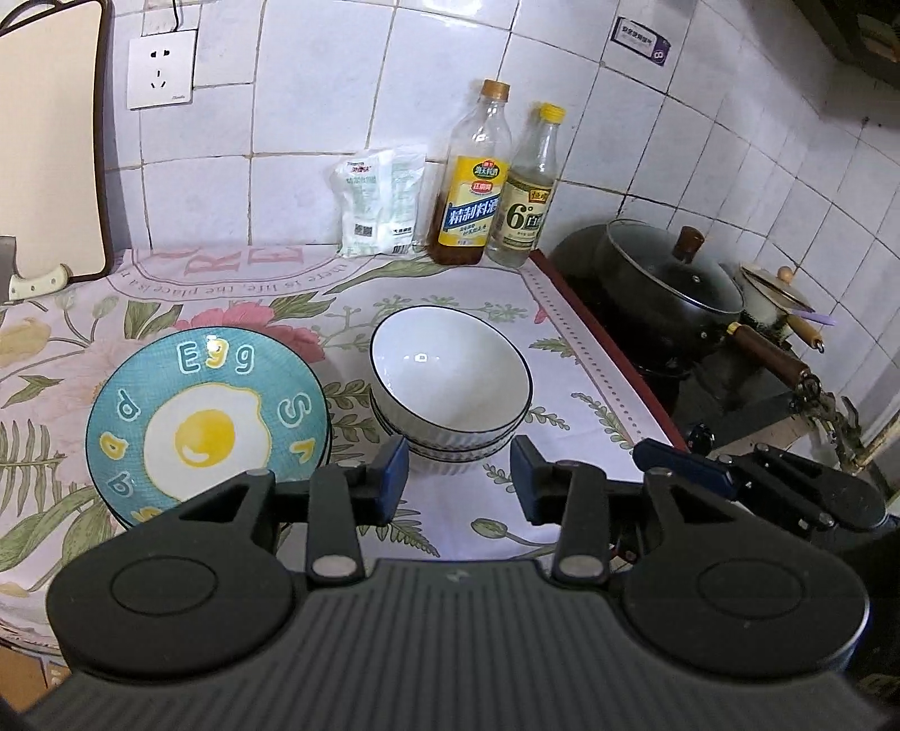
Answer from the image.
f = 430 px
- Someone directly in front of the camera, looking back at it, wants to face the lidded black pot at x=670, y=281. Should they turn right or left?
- left
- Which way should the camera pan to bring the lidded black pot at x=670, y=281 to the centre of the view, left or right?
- right
